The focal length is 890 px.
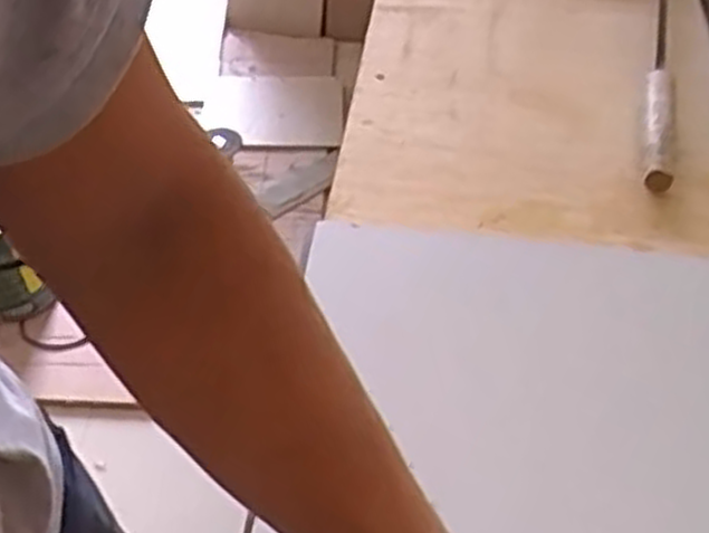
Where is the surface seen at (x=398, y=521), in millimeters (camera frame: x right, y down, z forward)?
(16, 96, 342)

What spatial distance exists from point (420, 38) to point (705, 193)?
0.856ft

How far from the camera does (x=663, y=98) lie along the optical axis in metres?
0.671

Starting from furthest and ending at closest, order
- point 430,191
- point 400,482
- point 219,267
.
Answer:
point 430,191
point 400,482
point 219,267

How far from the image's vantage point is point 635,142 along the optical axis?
2.111ft

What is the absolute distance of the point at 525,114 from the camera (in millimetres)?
690

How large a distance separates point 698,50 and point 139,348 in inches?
23.35

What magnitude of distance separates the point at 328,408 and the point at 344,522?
0.043 meters

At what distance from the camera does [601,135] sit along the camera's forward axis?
666 millimetres

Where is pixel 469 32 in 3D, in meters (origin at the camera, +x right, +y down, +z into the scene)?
(0.097, -0.199, 0.764)

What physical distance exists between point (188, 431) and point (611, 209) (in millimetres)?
392

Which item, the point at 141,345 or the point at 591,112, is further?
the point at 591,112

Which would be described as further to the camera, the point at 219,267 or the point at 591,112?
the point at 591,112

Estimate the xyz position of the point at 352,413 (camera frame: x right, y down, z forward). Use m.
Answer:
(-0.001, 0.056, 0.339)

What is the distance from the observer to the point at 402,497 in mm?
345

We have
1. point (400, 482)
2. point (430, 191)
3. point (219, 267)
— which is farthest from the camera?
point (430, 191)

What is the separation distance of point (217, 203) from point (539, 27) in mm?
541

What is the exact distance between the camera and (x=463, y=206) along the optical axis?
63.0cm

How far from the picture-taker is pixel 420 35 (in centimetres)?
75.4

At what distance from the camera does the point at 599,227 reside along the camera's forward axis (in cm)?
61.1

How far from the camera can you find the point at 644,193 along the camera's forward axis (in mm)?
629

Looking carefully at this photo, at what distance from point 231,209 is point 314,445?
9.2 cm
